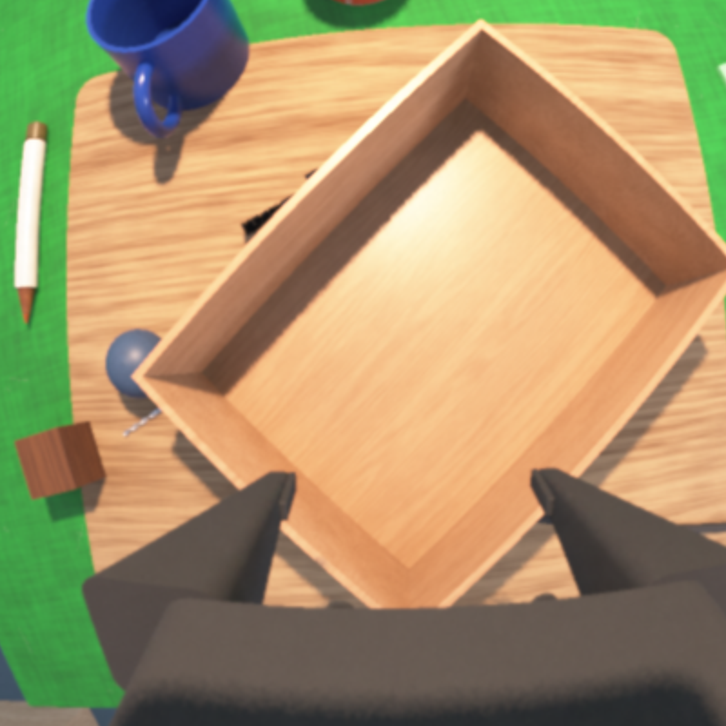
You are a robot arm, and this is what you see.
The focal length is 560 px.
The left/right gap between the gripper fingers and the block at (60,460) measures 20.9 cm left.
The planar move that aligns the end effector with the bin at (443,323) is 2.7 cm right and 1.5 cm up.
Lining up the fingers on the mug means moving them 16.7 cm left and 23.3 cm up.
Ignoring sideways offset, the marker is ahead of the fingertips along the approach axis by 19.1 cm.
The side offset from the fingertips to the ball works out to 15.5 cm left.
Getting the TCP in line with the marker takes 25.9 cm left and 9.0 cm up.
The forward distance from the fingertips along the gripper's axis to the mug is 21.0 cm.
